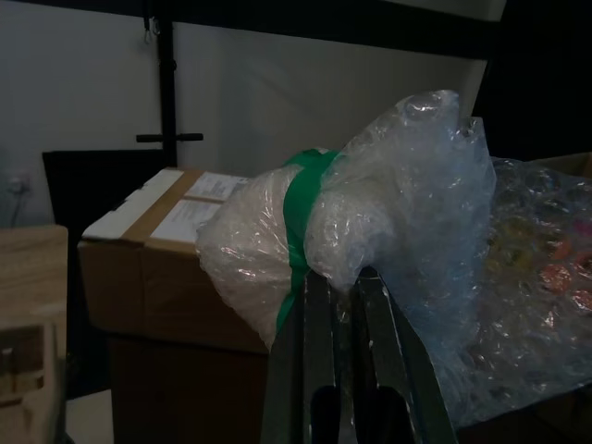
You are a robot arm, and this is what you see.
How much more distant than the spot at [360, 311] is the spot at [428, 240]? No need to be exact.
1 inch
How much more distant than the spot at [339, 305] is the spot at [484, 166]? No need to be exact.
1 inch
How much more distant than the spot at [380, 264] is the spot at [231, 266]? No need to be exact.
1 inch
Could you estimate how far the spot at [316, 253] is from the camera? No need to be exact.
4 inches
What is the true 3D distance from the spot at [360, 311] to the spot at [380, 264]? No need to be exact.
1 inch
